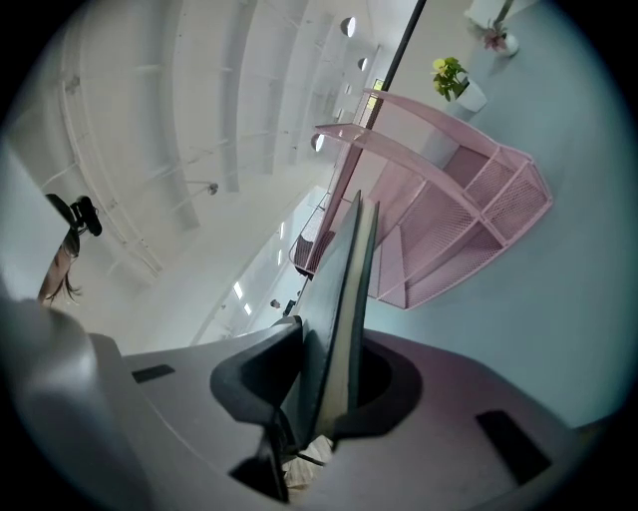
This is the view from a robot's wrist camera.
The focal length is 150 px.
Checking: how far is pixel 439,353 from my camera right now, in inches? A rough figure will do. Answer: 2 in
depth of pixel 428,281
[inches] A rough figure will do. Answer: 10 in
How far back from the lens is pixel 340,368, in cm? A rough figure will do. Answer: 6 cm
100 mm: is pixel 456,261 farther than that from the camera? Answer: yes
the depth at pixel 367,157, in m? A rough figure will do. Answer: 0.57 m
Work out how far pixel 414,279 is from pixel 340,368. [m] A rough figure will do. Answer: 0.31 m
